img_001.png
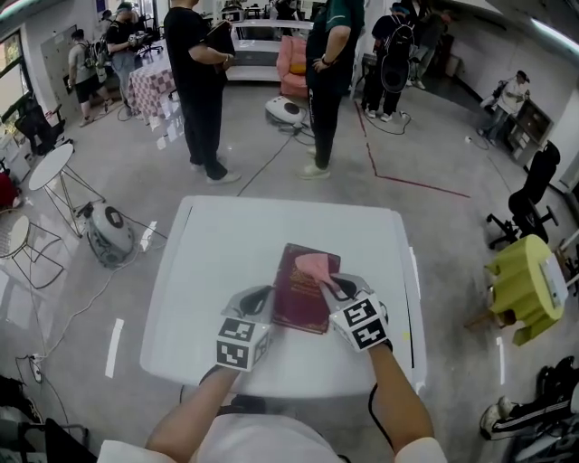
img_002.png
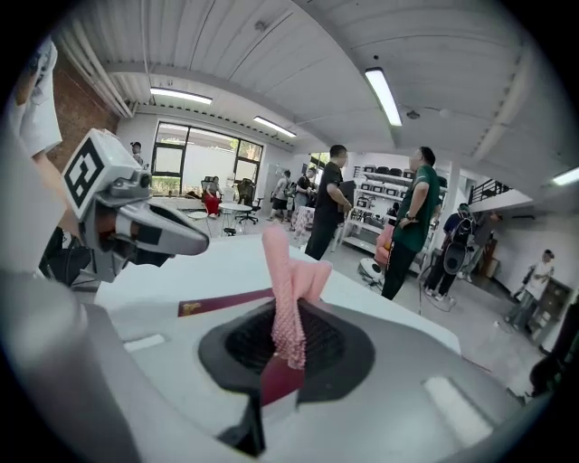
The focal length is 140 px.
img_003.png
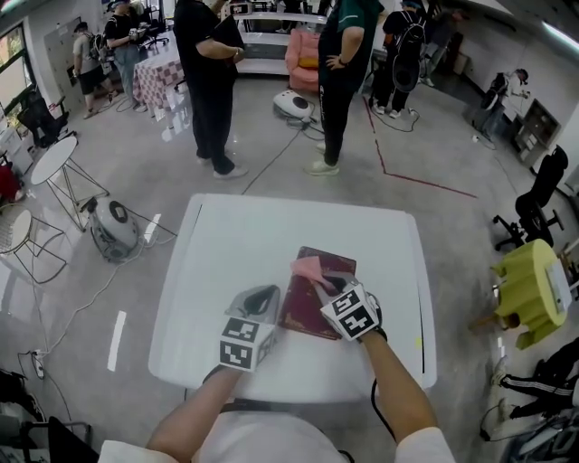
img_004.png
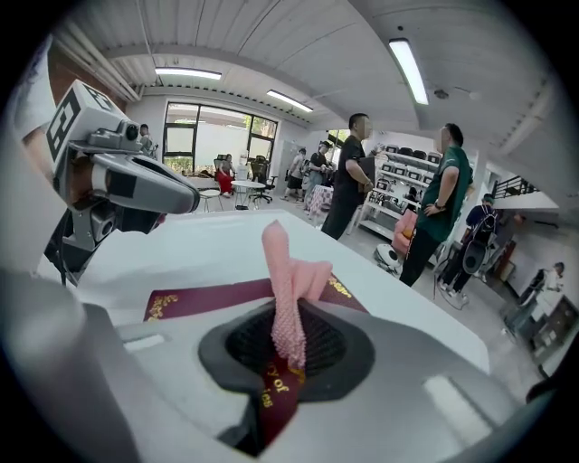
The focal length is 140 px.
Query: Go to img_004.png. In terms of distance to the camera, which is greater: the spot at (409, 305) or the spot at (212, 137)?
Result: spot at (212, 137)
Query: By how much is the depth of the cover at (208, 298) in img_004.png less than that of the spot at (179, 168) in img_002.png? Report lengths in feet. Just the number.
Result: 10.0
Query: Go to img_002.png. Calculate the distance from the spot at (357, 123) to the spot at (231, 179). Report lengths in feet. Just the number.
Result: 12.4
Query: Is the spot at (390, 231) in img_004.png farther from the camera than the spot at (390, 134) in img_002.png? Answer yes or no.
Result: yes
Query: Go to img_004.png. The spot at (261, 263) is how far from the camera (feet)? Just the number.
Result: 0.9
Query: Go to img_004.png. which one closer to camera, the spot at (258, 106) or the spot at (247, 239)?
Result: spot at (247, 239)
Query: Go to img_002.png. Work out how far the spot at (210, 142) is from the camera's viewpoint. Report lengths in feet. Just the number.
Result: 11.4
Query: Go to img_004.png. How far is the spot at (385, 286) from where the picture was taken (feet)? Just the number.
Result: 0.9
